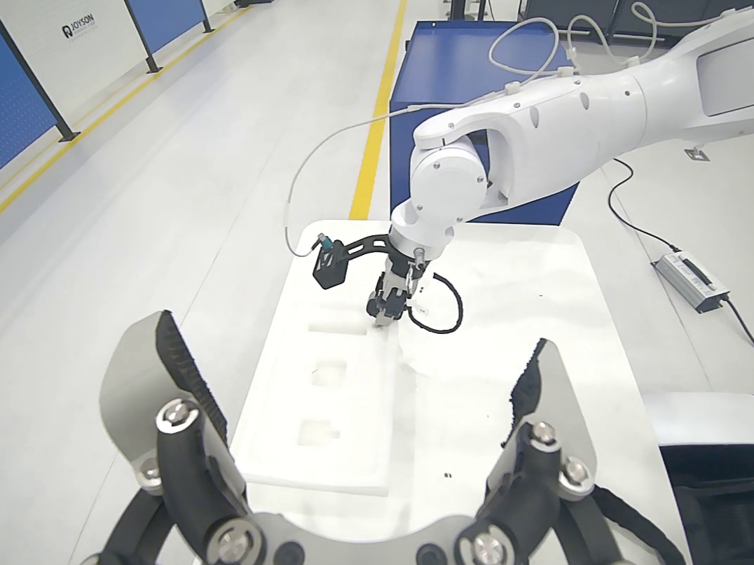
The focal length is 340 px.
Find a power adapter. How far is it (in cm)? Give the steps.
Pixel: (685, 272)
Edges: (667, 254), (719, 306)
Size in pixels = √((719 − 667)² + (306 − 254)²) = 74 px
Actual size ≈ 28.3 cm
Depth = focal length × actual size ÷ size in pixels = 340 × 28.3 ÷ 74 = 130.0 cm
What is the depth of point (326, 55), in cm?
317.5
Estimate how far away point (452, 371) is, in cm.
52.8
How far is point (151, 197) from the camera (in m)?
1.967
